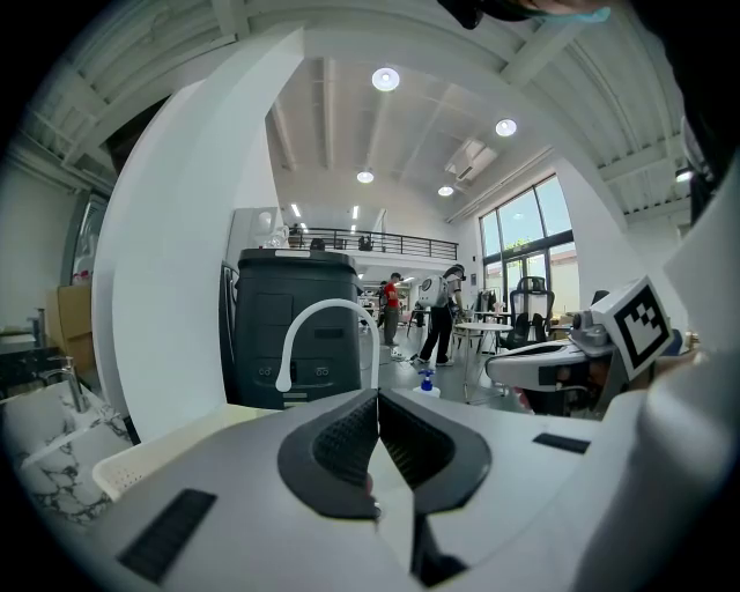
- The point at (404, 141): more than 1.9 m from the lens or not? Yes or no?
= yes
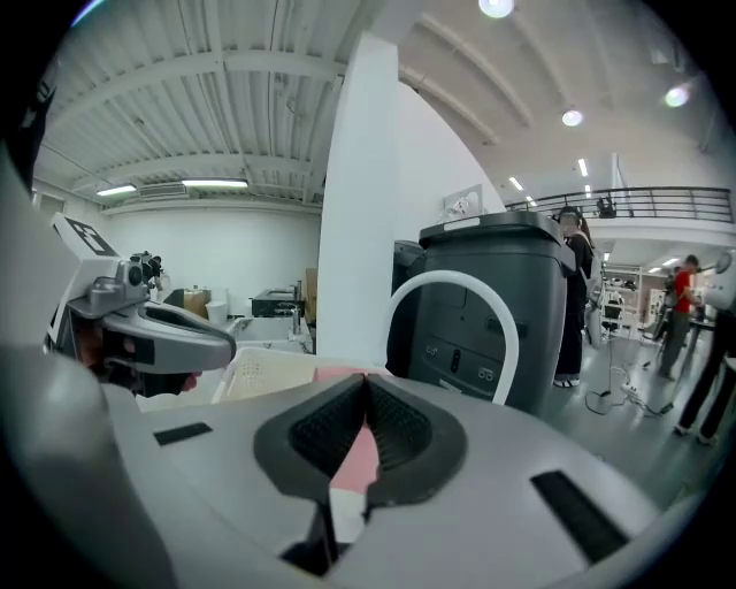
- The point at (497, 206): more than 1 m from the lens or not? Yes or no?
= yes
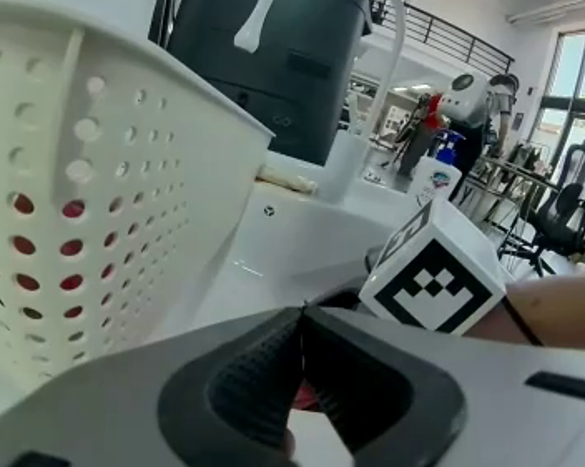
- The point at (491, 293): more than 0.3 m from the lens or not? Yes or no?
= no
